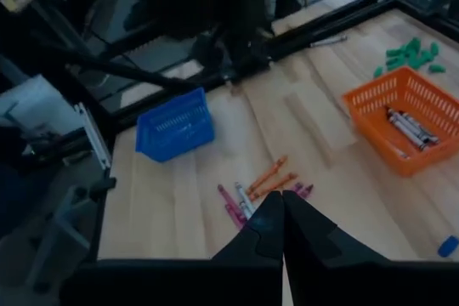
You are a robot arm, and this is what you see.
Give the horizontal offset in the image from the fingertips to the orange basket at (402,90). The lateral move that lines the hand up with the orange basket at (402,90) is 8.9 in to the right.
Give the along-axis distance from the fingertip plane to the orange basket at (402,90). For the fingertips to be even with the orange basket at (402,90), the arm must advance 13.8 in.
